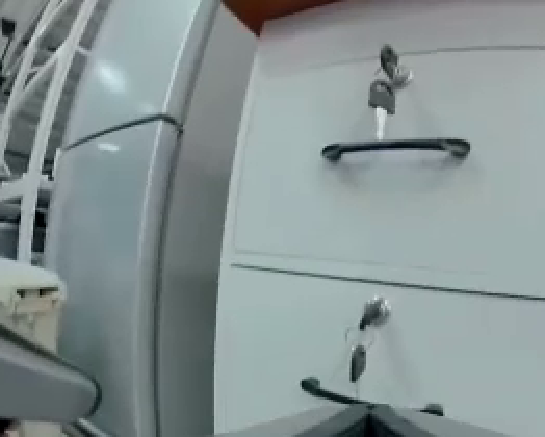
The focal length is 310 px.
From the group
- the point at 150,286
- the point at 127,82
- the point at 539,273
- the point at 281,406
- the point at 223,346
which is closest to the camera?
the point at 539,273

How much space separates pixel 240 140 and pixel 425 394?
276 millimetres

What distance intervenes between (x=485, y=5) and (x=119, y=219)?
1.974 ft

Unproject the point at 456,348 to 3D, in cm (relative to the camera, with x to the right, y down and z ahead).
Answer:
(11.6, 8.5, 16.9)

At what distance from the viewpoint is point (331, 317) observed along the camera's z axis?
22.9 cm

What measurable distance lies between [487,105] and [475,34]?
0.212ft

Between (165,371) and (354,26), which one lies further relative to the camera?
(165,371)

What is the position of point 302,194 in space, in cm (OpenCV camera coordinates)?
(2.4, -2.0, 26.1)

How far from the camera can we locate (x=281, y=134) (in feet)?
0.934

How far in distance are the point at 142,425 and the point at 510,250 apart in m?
0.634

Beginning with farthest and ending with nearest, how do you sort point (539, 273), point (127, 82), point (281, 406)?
point (127, 82) → point (281, 406) → point (539, 273)

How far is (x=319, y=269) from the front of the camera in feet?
0.791

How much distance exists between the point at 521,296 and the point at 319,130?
0.658ft

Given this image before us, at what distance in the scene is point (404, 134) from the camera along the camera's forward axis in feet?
0.704

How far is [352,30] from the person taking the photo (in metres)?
0.259

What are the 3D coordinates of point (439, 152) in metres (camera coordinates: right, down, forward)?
(0.113, -0.049, 0.196)

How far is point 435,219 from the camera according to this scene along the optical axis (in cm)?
19.2

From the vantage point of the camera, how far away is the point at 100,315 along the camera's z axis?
583mm

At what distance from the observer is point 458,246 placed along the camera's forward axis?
0.589 feet

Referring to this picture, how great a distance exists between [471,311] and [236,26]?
722 millimetres

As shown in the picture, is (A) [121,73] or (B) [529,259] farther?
(A) [121,73]

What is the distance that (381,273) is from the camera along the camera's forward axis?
0.210 meters

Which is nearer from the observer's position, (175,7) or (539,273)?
(539,273)
